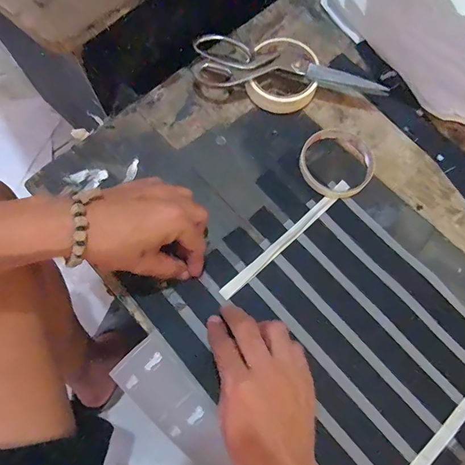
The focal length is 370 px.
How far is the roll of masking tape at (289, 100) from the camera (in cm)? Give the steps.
Opposite edges: (281, 37), (281, 114)
Actual size ~ 9.4 cm
Size in the image = 114 - 37 = 77 px
Distance = focal length * actual size / size in the image = 370 * 9.4 / 77 = 45.2 cm
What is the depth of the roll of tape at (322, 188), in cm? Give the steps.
Opposite edges: (298, 163), (374, 163)
Actual size ~ 8.7 cm
Size in the image = 374 - 298 = 76 px
Distance = focal length * actual size / size in the image = 370 * 8.7 / 76 = 42.4 cm
